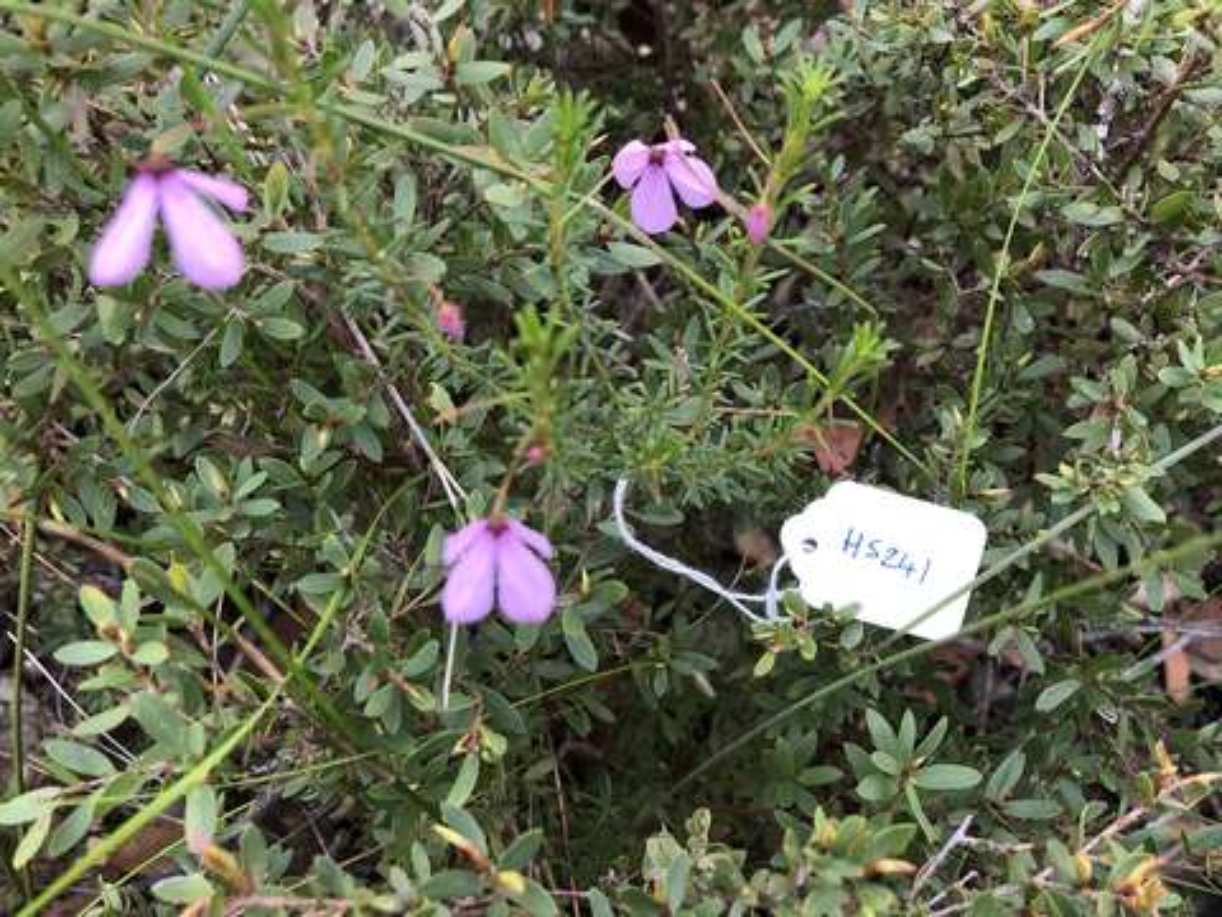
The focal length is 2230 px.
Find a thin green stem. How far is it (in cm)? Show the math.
Location: (1001, 276)
Endpoints: (961, 495), (1098, 36)
Size in pixels = √((1098 − 961)² + (495 − 36)²) = 479 px
Actual size ≈ 9.2 cm
Distance = focal length × actual size ÷ size in pixels = 2230 × 9.2 ÷ 479 = 42.8 cm
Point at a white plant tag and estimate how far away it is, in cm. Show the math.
Location: (884, 556)
Endpoints: (782, 533), (973, 576)
Size in pixels = √((973 − 782)² + (576 − 533)²) = 196 px
Actual size ≈ 3.6 cm
Distance = focal length × actual size ÷ size in pixels = 2230 × 3.6 ÷ 196 = 41.0 cm
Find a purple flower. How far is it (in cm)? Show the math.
Location: (182, 227)
Endpoints: (95, 245), (245, 207)
Size in pixels = √((245 − 95)² + (245 − 207)²) = 155 px
Actual size ≈ 2.4 cm
Distance = focal length × actual size ÷ size in pixels = 2230 × 2.4 ÷ 155 = 34.5 cm
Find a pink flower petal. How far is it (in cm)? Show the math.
Location: (199, 238)
Endpoints: (164, 177), (227, 286)
Size in pixels = √((227 − 164)² + (286 − 177)²) = 126 px
Actual size ≈ 1.9 cm
Distance = focal length × actual size ÷ size in pixels = 2230 × 1.9 ÷ 126 = 33.6 cm
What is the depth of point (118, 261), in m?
0.33
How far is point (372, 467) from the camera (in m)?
0.45
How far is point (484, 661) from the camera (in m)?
0.42
